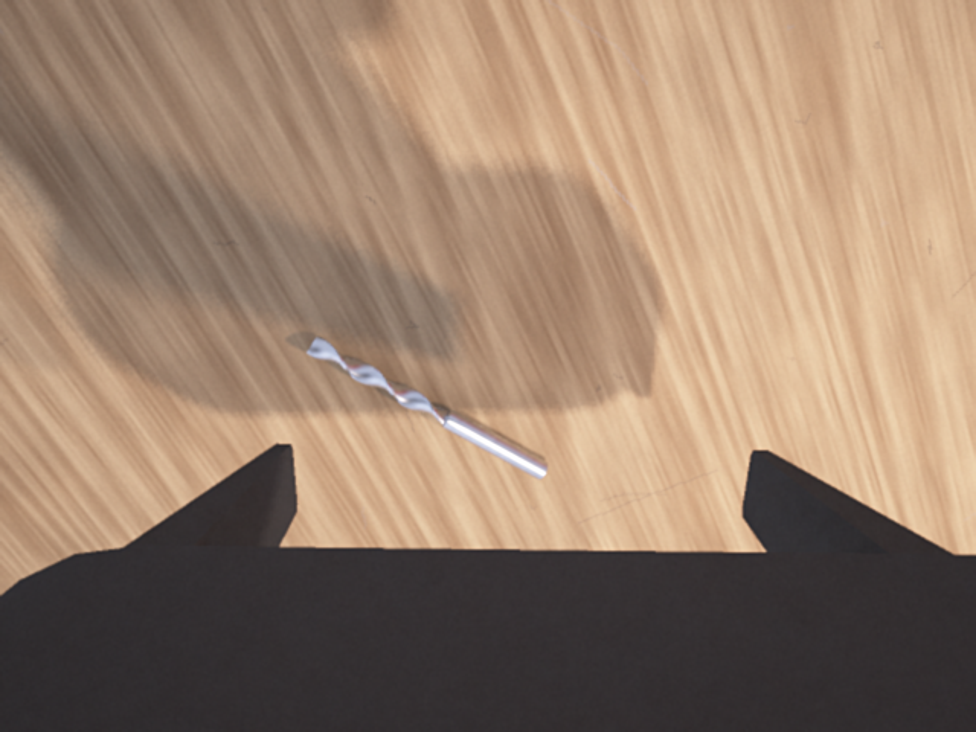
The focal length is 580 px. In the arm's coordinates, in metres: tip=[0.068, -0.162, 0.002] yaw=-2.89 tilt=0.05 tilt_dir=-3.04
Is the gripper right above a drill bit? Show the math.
Drill bit: at (443, 415)
Spot straight below the gripper: (503, 403)
Offset right in the image ≈ -0.019 m
Offset up in the image ≈ -0.002 m
Image right, in the arm's axes = (cos(yaw), sin(yaw)) = (cos(-2.89), sin(-2.89)) = (-0.969, -0.249)
Image up, in the arm's axes = (-sin(yaw), cos(yaw)) = (0.249, -0.969)
Move = offset right * image right + offset up * image up = -0.019 * (-0.969, -0.249) + (-0.002) * (0.249, -0.969) = (0.018, 0.007) m
New position = tip + move = (0.068, -0.162) + (0.018, 0.007) = (0.086, -0.155) m
Distance to move = sqrt(0.018^2 + 0.007^2) = 0.019 m
Lined up (within 0.02 m)? 0.019 < 0.02, so yes
